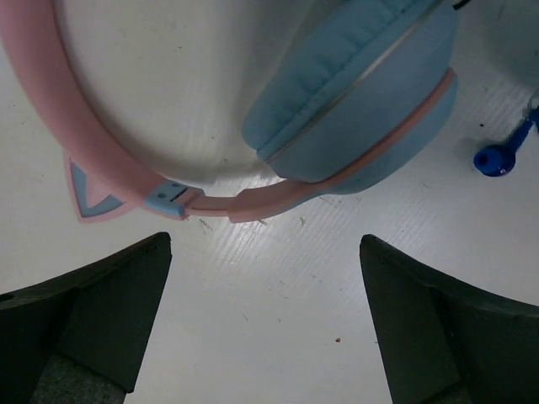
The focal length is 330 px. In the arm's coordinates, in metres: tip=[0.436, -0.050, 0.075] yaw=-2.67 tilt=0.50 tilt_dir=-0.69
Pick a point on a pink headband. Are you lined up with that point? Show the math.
Pink headband: pixel (29, 27)
Going straight down, the gripper lands at: (273, 222)
Gap right in the image ~ -0.126 m
Gap up in the image ~ 0.090 m
Image right, in the arm's axes = (cos(yaw), sin(yaw)) = (cos(-2.67), sin(-2.67)) = (-0.891, -0.454)
Image up, in the arm's axes = (-sin(yaw), cos(yaw)) = (0.454, -0.891)
Move = gap right * image right + gap up * image up = -0.126 * (-0.891, -0.454) + 0.090 * (0.454, -0.891) = (0.153, -0.023) m
New position = tip + move = (0.436, -0.050) + (0.153, -0.023) = (0.589, -0.073) m
Distance to move = sqrt(0.153**2 + (-0.023)**2) = 0.155 m
Lined up (within 0.02 m)? 0.155 >= 0.02, so no
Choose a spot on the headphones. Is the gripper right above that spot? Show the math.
Headphones: pixel (364, 93)
Going straight down, the gripper lands at: (273, 222)
Gap right in the image ~ 0.036 m
Gap up in the image ~ 0.067 m
Image right, in the arm's axes = (cos(yaw), sin(yaw)) = (cos(-2.67), sin(-2.67)) = (-0.891, -0.454)
Image up, in the arm's axes = (-sin(yaw), cos(yaw)) = (0.454, -0.891)
Move = gap right * image right + gap up * image up = 0.036 * (-0.891, -0.454) + 0.067 * (0.454, -0.891) = (-0.002, -0.076) m
New position = tip + move = (0.436, -0.050) + (-0.002, -0.076) = (0.434, -0.126) m
Distance to move = sqrt((-0.002)**2 + (-0.076)**2) = 0.076 m
Lined up (within 0.02 m)? 0.076 >= 0.02, so no
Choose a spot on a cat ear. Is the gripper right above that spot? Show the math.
Cat ear: pixel (94, 204)
Going straight down, the gripper lands at: (273, 222)
Gap right in the image ~ -0.116 m
Gap up in the image ~ -0.007 m, ignoring height (the point only appears above the landing spot because of the viewpoint)
Image right, in the arm's axes = (cos(yaw), sin(yaw)) = (cos(-2.67), sin(-2.67)) = (-0.891, -0.454)
Image up, in the arm's axes = (-sin(yaw), cos(yaw)) = (0.454, -0.891)
Move = gap right * image right + gap up * image up = -0.116 * (-0.891, -0.454) + (-0.007) * (0.454, -0.891) = (0.100, 0.059) m
New position = tip + move = (0.436, -0.050) + (0.100, 0.059) = (0.536, 0.009) m
Distance to move = sqrt(0.100**2 + 0.059**2) = 0.116 m
Lined up (within 0.02 m)? 0.116 >= 0.02, so no
